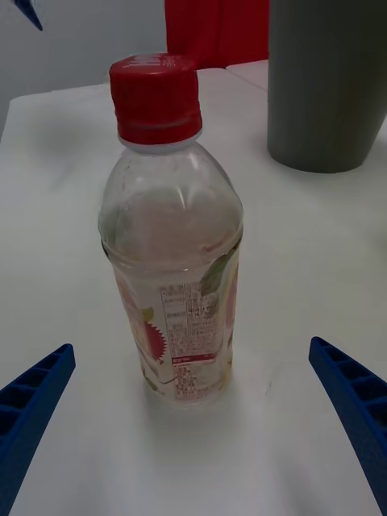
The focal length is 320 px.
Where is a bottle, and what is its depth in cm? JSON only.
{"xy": [171, 230], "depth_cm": 12.2}
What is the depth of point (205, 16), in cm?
89.7
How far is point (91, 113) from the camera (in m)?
0.71
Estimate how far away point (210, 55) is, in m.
0.96
